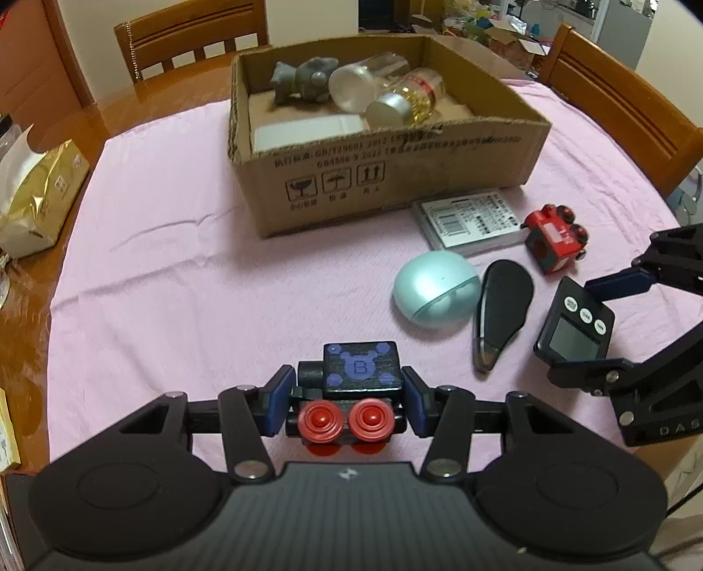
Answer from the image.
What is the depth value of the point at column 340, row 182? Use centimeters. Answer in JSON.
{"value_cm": 21.0}
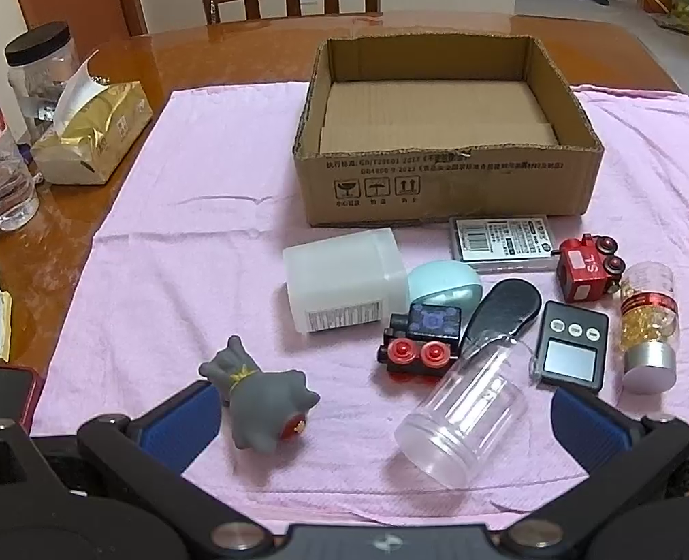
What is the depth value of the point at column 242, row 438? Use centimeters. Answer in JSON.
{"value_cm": 28.9}
